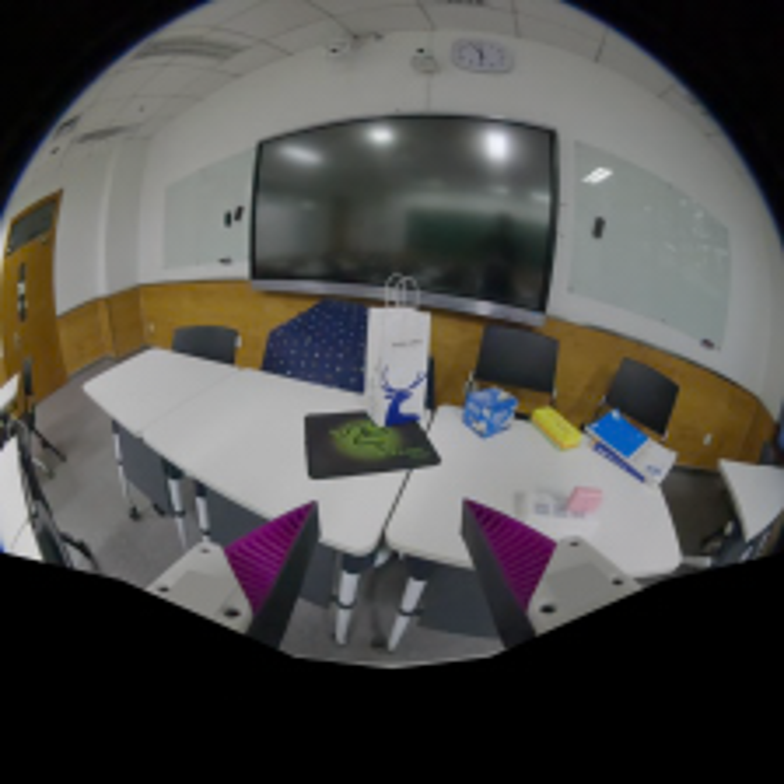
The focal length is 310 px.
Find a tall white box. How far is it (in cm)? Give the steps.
Position in the image: (397, 362)
Endpoints: (397, 306), (397, 421)
Apparent size = 421 − 306 = 115 px
Real size ≈ 29.0 cm
Distance from the camera = focal length × real size / apparent size = 310 × 29.0 / 115 = 78.2 cm
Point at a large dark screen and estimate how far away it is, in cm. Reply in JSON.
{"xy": [404, 211], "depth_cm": 145.9}
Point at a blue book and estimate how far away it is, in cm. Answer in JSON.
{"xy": [631, 442], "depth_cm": 71.1}
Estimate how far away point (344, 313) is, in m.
1.52
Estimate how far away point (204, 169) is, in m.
1.69
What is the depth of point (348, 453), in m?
0.68
